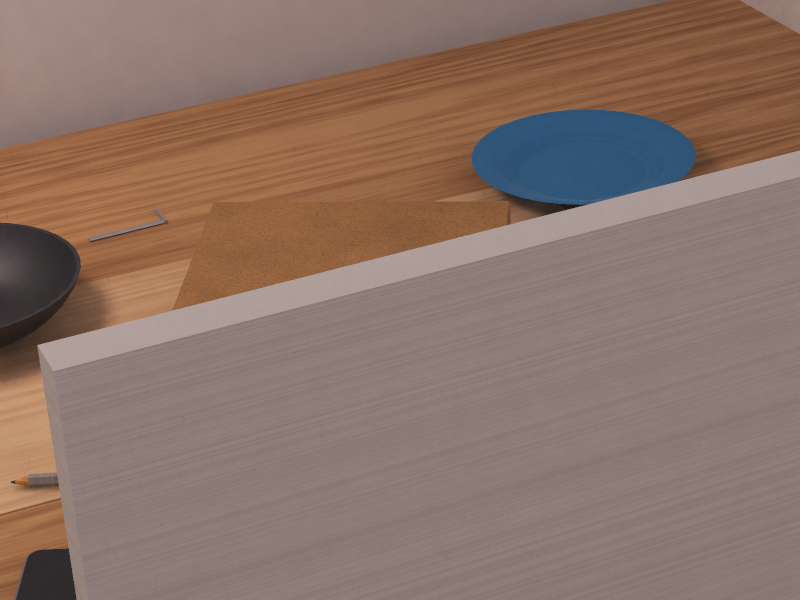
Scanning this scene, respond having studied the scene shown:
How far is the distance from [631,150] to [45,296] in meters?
0.492

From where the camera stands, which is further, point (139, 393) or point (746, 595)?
point (746, 595)

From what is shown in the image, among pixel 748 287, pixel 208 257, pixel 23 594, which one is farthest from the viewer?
pixel 208 257

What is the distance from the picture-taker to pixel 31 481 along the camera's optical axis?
1.302m

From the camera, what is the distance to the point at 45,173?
1.717 meters

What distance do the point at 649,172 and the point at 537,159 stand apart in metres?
0.093

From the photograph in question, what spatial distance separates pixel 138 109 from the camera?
183.3cm

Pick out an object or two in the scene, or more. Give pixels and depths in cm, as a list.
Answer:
- plate (582,156): 168.2 cm

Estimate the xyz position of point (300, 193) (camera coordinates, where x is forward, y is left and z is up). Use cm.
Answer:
(166.0, 7.9, 8.5)

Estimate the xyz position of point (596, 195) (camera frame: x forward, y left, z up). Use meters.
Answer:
(1.618, -0.152, 0.081)

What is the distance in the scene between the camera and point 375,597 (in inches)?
31.65

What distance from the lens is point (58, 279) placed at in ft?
4.938

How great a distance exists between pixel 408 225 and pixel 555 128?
0.892ft

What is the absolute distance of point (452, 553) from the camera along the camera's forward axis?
2.660 feet

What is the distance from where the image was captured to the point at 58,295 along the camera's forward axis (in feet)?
4.886

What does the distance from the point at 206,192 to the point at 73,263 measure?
203 mm

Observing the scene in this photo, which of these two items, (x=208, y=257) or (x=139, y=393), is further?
(x=208, y=257)

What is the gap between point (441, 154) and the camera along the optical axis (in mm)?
1711
